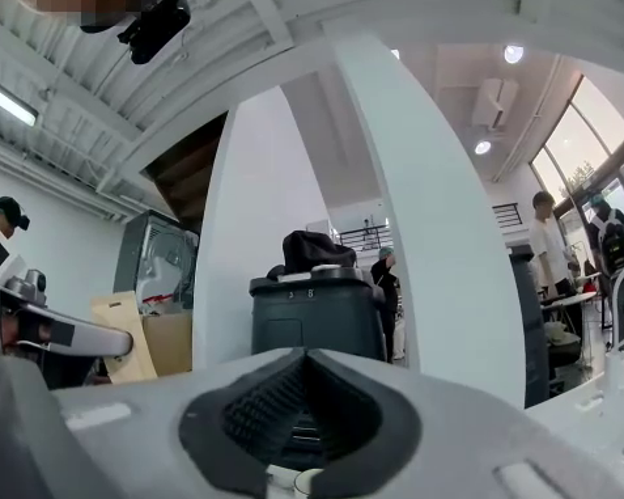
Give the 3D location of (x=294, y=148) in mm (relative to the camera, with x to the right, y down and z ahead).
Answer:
(-210, -1287, 2354)

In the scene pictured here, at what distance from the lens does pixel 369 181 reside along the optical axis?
621.9 cm

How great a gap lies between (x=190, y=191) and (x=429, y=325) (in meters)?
2.516

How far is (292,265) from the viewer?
83.9 cm

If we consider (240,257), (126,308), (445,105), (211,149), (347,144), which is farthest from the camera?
(347,144)

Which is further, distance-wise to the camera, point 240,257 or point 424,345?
point 240,257

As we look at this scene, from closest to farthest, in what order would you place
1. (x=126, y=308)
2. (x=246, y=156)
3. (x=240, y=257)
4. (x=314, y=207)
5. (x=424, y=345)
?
(x=126, y=308) → (x=424, y=345) → (x=240, y=257) → (x=246, y=156) → (x=314, y=207)

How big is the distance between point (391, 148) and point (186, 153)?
6.721ft

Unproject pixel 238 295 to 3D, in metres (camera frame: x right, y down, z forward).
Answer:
(-0.382, 0.240, 0.977)

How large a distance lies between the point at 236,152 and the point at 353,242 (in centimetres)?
528.5

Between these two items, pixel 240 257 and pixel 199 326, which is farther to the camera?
pixel 240 257

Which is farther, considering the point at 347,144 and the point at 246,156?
the point at 347,144

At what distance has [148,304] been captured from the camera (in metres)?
0.952

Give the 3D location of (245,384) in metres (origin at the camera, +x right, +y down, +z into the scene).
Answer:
(-0.025, 0.051, 0.064)

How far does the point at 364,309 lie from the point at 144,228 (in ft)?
5.490

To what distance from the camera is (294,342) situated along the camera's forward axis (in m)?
0.692

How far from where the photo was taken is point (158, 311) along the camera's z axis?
950 millimetres

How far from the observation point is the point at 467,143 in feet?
14.332

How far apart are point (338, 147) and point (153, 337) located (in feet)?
19.658

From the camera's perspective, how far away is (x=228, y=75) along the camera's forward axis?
1019mm

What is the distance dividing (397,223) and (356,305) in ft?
1.329

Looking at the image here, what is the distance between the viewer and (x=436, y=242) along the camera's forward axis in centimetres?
34.5

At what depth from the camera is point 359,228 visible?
6530mm
